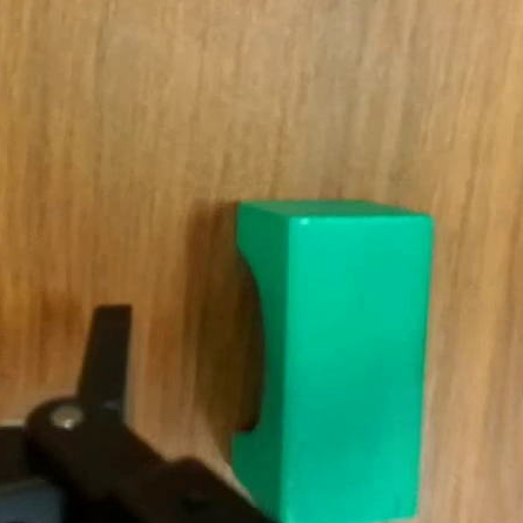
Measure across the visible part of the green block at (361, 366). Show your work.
True size: about 3.2 cm
Edges: (265, 364), (424, 368)
Apparent size = sqrt((424 - 265)^2 + (368 - 364)^2) = 159 px
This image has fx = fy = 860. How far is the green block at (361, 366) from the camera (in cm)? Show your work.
Distance from the camera = focal length * true size / apparent size = 860 * 3.2 / 159 = 17.3 cm
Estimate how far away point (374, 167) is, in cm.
19.8
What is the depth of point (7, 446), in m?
0.12
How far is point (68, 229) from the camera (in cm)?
18.3
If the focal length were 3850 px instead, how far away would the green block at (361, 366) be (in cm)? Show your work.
Distance from the camera = focal length * true size / apparent size = 3850 * 3.2 / 159 = 77.5 cm
